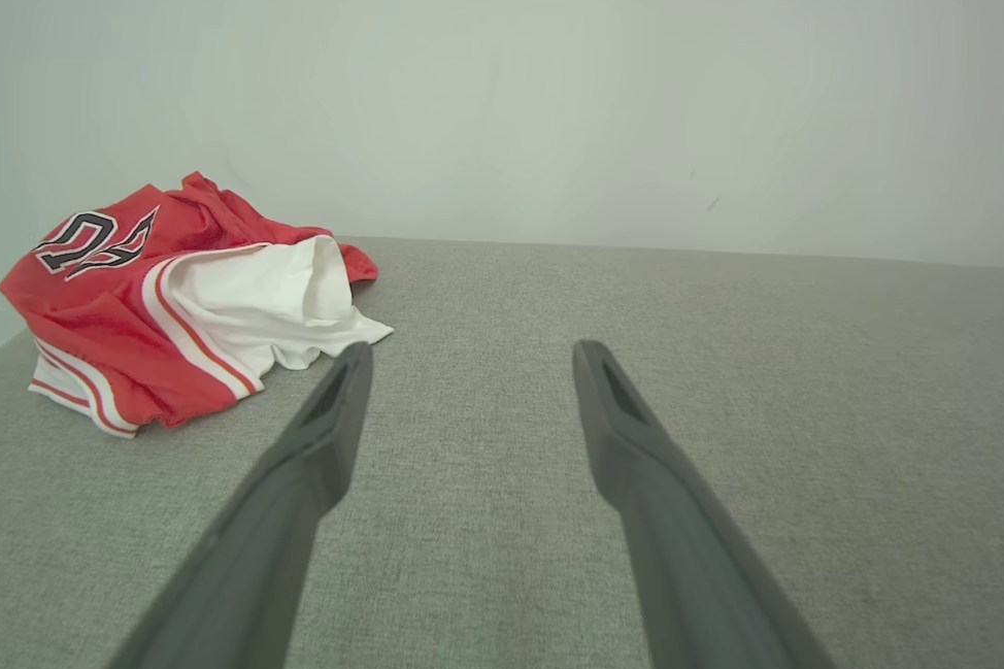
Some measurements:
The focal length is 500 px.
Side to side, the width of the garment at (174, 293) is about 0.158 meters.
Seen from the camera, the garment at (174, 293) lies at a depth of 0.260 meters.
